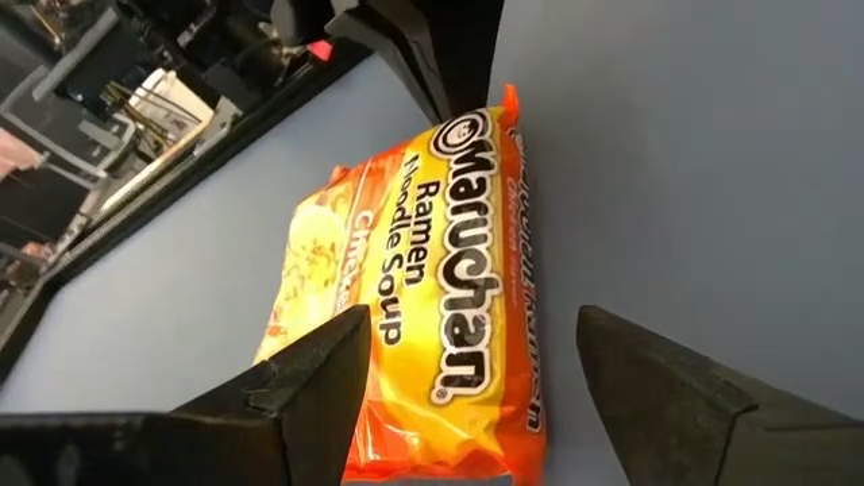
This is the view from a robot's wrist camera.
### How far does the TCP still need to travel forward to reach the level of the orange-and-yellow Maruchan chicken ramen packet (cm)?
Around 1.9 centimetres

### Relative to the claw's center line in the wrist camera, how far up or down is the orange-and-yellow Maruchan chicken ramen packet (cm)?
Up 0.7 centimetres

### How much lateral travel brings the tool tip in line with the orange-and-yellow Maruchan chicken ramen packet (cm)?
Left 0.9 centimetres

